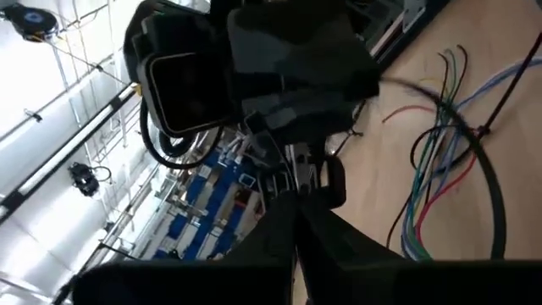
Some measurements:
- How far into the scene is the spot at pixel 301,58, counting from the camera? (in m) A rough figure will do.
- 0.10m
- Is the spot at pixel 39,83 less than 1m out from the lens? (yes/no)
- no
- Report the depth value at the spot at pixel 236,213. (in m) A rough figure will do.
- 4.24m
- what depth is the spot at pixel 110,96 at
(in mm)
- 3486mm
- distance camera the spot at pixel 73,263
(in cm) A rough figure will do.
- 384cm
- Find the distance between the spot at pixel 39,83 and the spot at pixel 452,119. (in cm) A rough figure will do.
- 350cm
